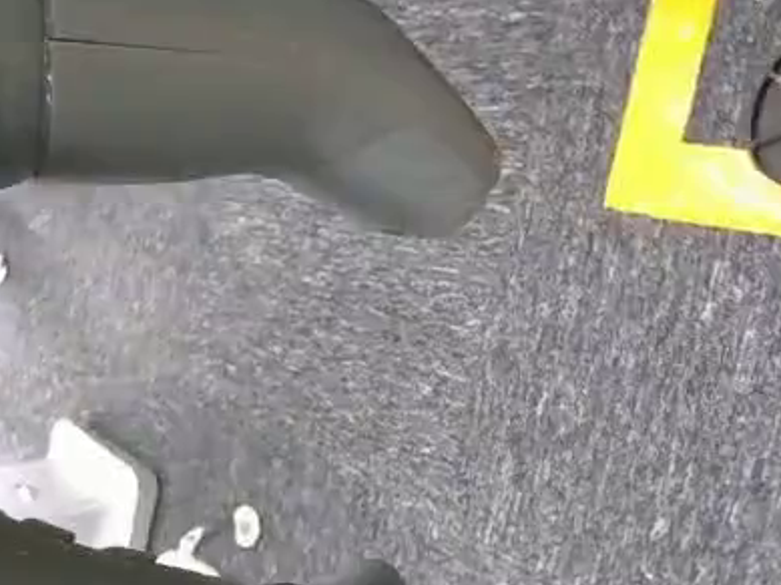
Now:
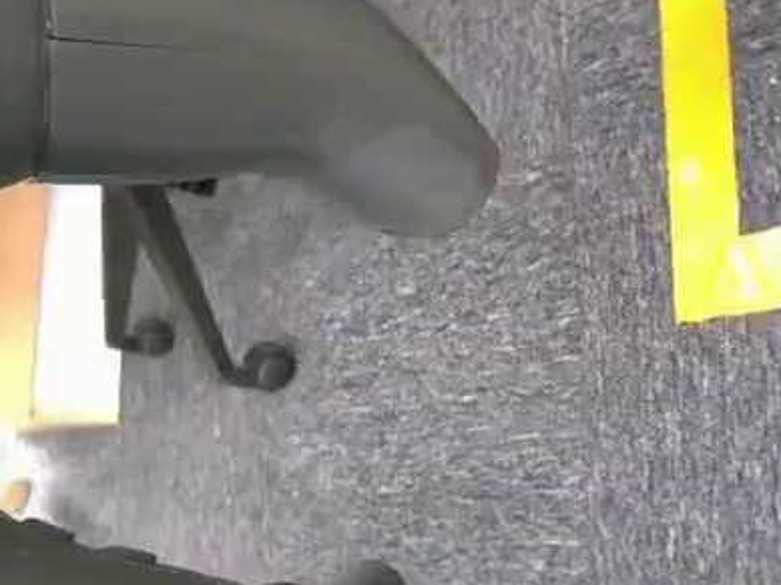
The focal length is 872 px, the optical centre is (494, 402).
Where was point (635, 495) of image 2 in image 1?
[524, 352]
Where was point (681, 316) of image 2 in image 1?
[609, 201]
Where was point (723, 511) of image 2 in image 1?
[592, 389]
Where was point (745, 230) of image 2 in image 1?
[688, 138]
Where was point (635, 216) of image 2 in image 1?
[596, 90]
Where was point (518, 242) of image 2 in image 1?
[484, 79]
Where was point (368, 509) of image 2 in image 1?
[289, 294]
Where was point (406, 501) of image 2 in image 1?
[325, 297]
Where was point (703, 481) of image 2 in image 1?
[584, 358]
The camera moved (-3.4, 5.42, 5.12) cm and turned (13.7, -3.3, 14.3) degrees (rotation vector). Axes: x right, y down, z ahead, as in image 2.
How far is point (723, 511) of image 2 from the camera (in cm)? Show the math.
In image 1: (592, 389)
Lens distortion: small
With the camera's turn undone = (592, 389) rotated by (-13.7, 3.3, -14.3) degrees = (666, 568)
Disparity in x = 666 - 723 = -57 px
Pixels from centre = 666 - 494 = 172 px
Depth = (focal length * move right - pixels from centre * move ahead) / disparity = (872 * (-3.4) - 172 * 5.12) / (-57) = (-2964.8 - 880.64) / (-57) = -3845.44 / (-57) = 67.5 cm
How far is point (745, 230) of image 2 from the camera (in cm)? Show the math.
In image 1: (688, 138)
Lens distortion: small
With the camera's turn undone = (688, 138) rotated by (-13.7, 3.3, -14.3) degrees = (687, 306)
Disparity in y = 306 - 230 = 76 px
Pixels from centre = 306 - 402 = -96 px
Depth = (focal length * move down - pixels from centre * move ahead) / disparity = (872 * 5.42 - (-96) * 5.12) / 76 = (4726.24 - (-491.52)) / 76 = 5217.76 / 76 = 68.7 cm
